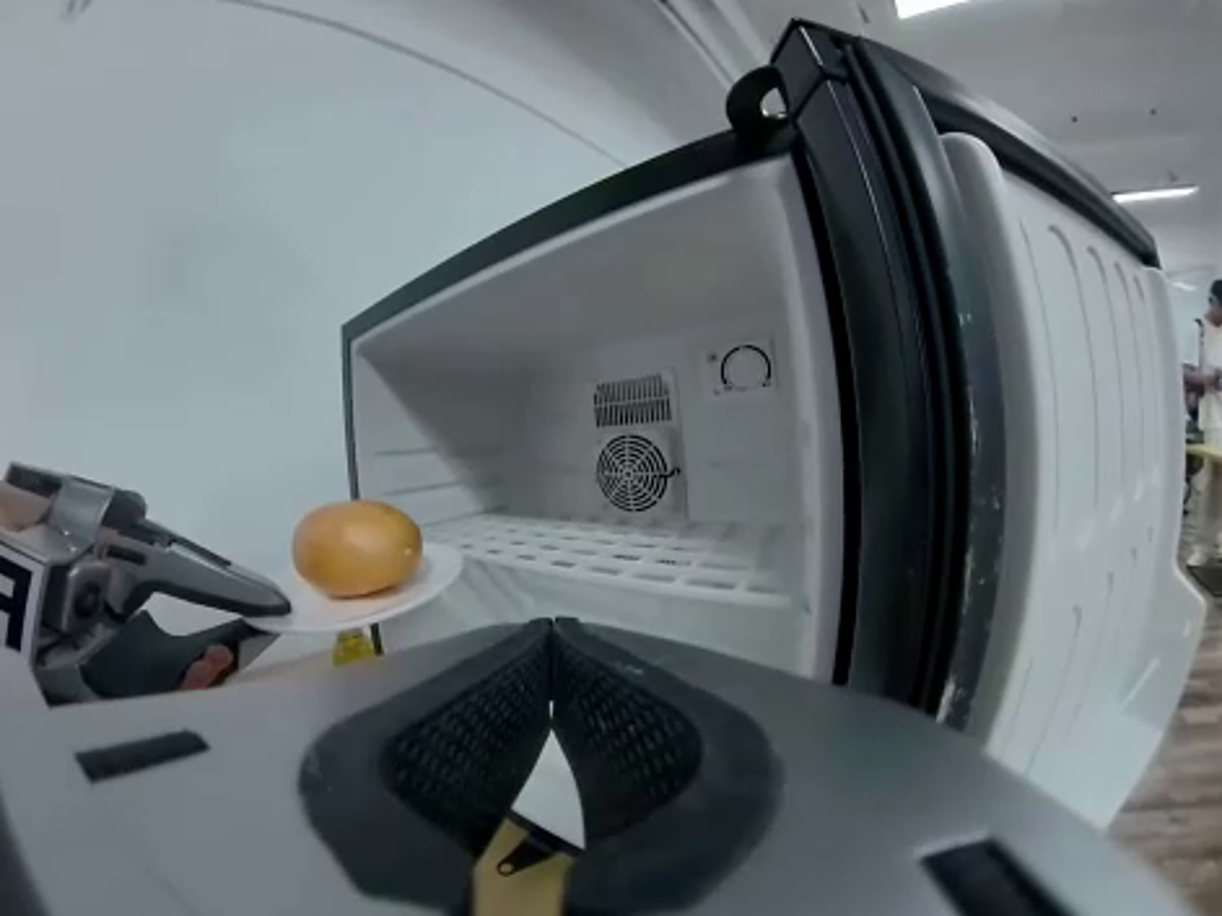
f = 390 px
- need width of the round fan grille
- Looks like 3.3 inches.
- Give me the range from the camera to the round fan grille.
- About 15.5 inches.
